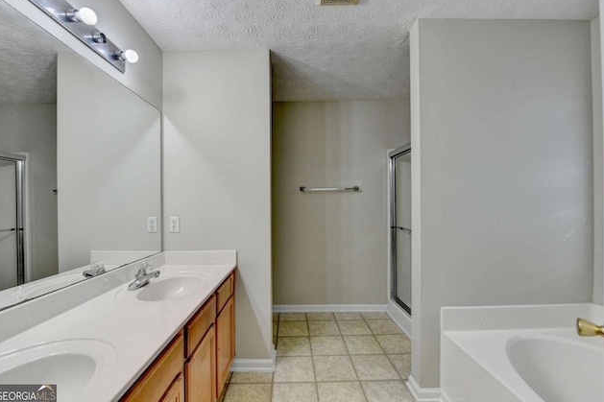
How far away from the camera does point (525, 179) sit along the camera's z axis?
1635mm

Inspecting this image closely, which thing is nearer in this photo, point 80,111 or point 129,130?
point 80,111

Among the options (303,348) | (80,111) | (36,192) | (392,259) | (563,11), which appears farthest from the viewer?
(392,259)

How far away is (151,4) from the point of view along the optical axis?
5.06ft

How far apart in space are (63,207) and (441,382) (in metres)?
2.34

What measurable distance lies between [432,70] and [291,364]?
237cm

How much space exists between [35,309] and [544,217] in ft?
8.88

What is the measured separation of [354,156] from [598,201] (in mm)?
1963

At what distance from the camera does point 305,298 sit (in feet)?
9.95

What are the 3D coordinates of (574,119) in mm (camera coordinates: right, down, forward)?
(1747, -524, 1630)

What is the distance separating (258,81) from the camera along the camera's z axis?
1.98 meters

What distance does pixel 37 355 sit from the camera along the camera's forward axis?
82cm

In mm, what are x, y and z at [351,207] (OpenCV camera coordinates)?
(592, 78, 3025)

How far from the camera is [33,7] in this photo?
1.05 m

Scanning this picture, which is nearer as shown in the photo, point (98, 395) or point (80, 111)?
point (98, 395)

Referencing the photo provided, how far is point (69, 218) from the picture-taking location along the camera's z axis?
1.20 metres

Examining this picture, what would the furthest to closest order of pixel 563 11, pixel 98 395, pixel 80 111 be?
pixel 563 11, pixel 80 111, pixel 98 395

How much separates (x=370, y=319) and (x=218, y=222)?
2.01 meters

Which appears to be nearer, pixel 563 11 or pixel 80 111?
pixel 80 111

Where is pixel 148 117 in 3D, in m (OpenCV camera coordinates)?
(-1.10, -0.60, 1.83)

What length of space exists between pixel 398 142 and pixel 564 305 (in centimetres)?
203

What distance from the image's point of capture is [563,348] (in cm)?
149

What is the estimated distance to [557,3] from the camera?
1517mm
